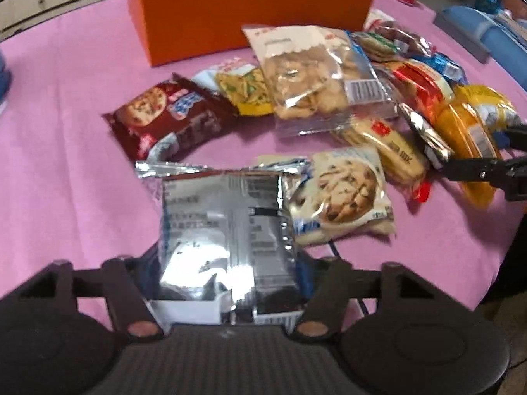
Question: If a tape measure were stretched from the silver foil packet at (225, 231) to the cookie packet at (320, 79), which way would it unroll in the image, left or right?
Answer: right

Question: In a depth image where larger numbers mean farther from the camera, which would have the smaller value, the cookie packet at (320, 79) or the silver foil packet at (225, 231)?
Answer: the silver foil packet

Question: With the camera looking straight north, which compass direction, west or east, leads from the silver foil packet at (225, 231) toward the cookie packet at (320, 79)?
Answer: east

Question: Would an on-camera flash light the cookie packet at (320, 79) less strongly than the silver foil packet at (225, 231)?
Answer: yes

